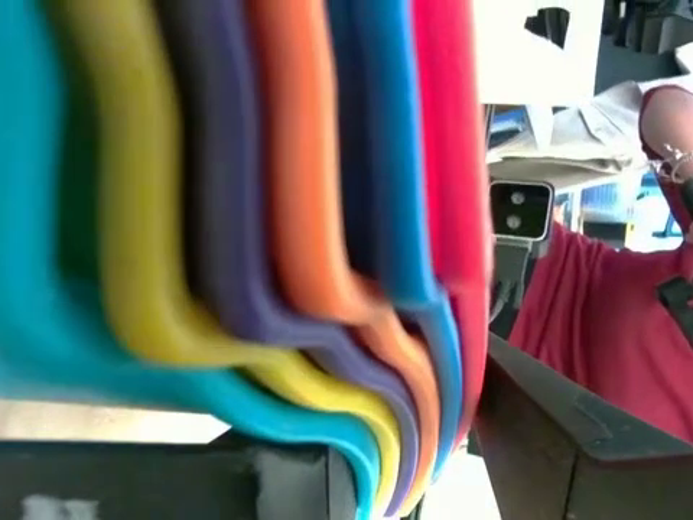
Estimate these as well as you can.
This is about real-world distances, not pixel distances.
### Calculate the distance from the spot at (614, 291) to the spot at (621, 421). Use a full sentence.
Measured point to point, the spot at (614, 291) and the spot at (621, 421) are 68.7cm apart.

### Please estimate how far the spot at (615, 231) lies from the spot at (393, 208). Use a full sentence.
Measured in 3D, the distance from the spot at (615, 231) to the spot at (393, 208) is 271.6cm.

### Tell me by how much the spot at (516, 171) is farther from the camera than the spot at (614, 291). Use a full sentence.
The camera's distance to the spot at (516, 171) is greater than its distance to the spot at (614, 291) by 52.6cm.

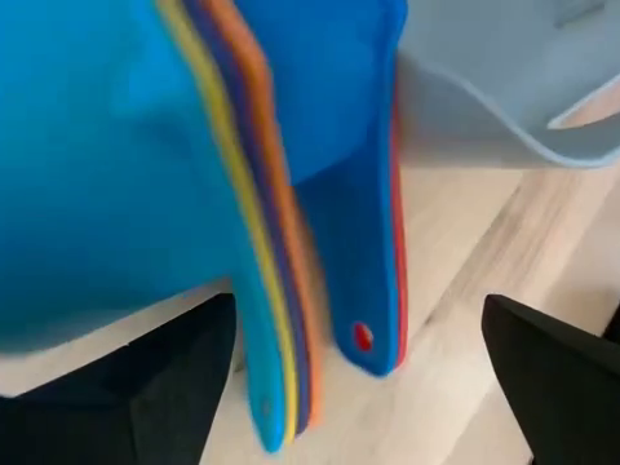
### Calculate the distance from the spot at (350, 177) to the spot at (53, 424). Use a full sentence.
Measured point to point, the spot at (350, 177) and the spot at (53, 424) are 8.1cm apart.

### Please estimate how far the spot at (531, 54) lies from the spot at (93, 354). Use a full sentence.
Measured in 3D, the distance from the spot at (531, 54) to the spot at (93, 354) is 20.4cm.

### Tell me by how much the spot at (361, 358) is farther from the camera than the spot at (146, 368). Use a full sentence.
The camera's distance to the spot at (361, 358) is greater than its distance to the spot at (146, 368) by 7.4cm.

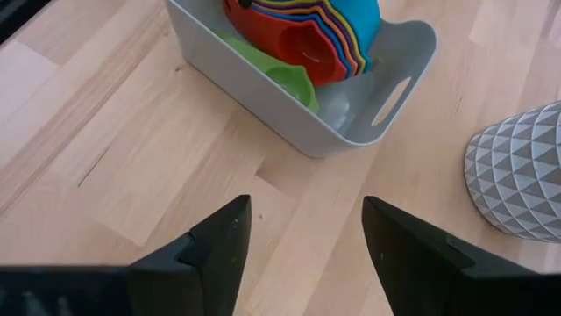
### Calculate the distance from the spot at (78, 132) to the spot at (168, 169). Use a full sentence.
Measured point to point, the spot at (78, 132) and the spot at (168, 169) are 7.4cm apart.

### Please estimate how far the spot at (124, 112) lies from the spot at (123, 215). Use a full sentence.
Measured in 3D, the distance from the spot at (124, 112) to the spot at (123, 215) is 8.5cm.

